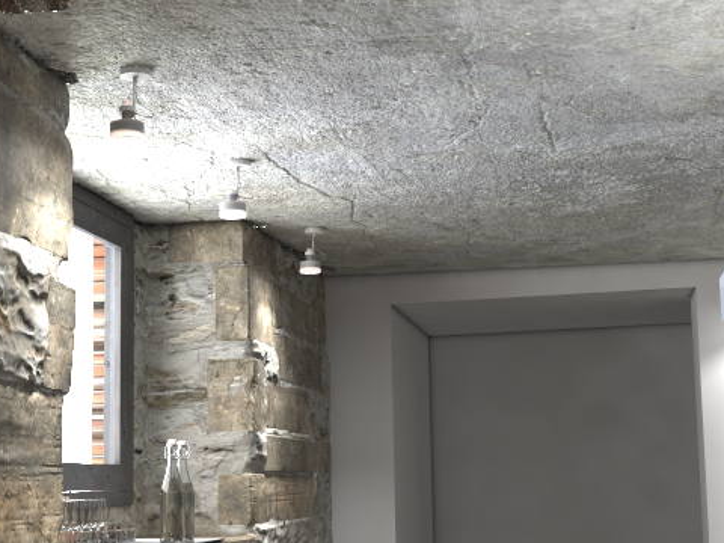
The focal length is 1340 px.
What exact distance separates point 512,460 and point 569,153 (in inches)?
138

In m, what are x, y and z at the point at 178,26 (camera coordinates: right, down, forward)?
(-0.37, -0.49, 2.67)

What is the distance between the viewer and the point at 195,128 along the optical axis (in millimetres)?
3434

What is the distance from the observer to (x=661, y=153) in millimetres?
3800

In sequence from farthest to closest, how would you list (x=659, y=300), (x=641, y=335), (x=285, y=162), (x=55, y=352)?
(x=641, y=335) > (x=659, y=300) > (x=285, y=162) > (x=55, y=352)

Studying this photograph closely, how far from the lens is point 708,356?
5601 millimetres

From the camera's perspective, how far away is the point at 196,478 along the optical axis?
449 centimetres

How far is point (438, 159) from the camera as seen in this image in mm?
3815

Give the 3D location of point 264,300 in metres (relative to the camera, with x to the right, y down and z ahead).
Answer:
(-0.35, 0.10, 4.75)

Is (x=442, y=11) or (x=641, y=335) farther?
(x=641, y=335)

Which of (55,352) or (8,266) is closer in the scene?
(8,266)

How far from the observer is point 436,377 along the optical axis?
23.5ft

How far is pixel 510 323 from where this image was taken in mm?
6731

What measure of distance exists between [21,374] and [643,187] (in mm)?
2282

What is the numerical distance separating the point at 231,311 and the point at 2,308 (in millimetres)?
1969

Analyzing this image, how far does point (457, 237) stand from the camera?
5.05 meters

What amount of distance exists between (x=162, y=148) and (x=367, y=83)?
2.58 feet

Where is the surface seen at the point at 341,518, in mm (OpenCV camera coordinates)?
(-88, 1066, 5757)

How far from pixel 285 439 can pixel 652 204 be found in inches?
61.7

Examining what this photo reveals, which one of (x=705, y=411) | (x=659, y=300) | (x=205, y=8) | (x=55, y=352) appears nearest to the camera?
(x=205, y=8)

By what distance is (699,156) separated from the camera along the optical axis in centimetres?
385

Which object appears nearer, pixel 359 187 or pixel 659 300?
pixel 359 187

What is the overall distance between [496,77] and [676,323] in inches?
165
